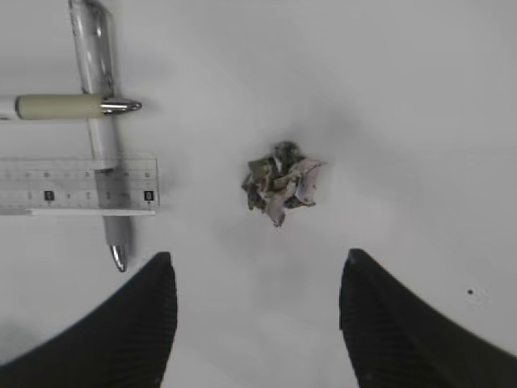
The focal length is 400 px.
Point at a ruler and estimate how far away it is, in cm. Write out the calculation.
Location: (63, 186)
Edge pixels: (79, 158), (79, 214)
Size in the image = 214 - 158 = 56 px
Physical size ≈ 2.8 cm
Distance from the camera = focal length * physical size / size in the image = 400 * 2.8 / 56 = 20.0 cm
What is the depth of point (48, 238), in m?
0.21
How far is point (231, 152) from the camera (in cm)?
20.0
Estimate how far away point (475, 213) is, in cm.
19.8
